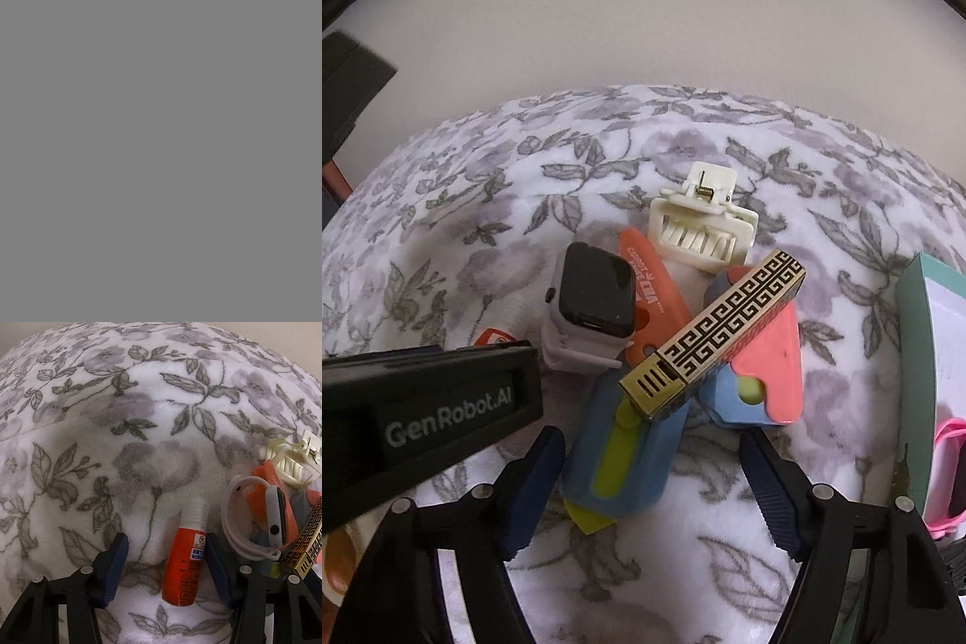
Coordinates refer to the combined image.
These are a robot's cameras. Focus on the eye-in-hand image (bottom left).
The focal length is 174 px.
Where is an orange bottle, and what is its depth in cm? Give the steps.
Pixel: (185, 566)
Edges: (170, 548), (204, 554)
Size in pixels = √((204 - 170)² + (554 - 548)²) = 35 px
Actual size ≈ 2.2 cm
Depth = focal length × actual size / size in pixels = 174 × 2.2 / 35 = 10.9 cm
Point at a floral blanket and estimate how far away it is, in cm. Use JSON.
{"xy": [80, 439], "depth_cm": 13.9}
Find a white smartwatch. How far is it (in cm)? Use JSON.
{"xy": [275, 516], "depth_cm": 8.3}
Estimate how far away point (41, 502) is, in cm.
12.7
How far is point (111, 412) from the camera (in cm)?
14.5
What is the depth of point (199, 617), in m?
0.110
